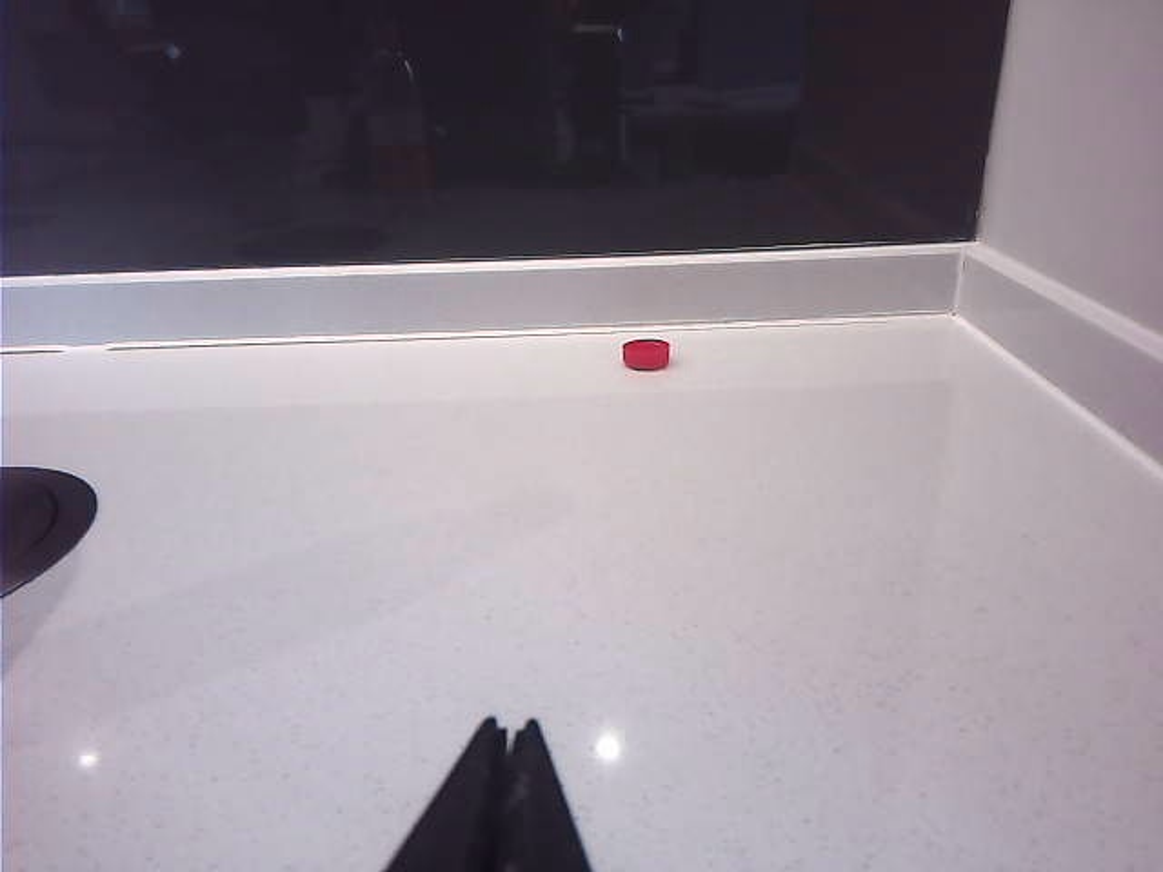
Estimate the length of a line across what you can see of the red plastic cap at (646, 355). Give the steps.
Real size ≈ 3.2 cm
Edge pixels: (622, 355), (669, 355)
Size in the image = 669 - 622 = 47 px
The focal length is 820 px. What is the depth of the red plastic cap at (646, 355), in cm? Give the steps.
Distance = focal length · real size / size in the image = 820 · 3.2 / 47 = 55.8 cm
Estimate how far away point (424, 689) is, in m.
0.282
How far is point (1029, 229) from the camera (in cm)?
56.5
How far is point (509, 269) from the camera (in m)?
0.628
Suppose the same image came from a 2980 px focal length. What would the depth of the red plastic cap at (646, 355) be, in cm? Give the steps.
Distance = focal length · real size / size in the image = 2980 · 3.2 / 47 = 202.9 cm
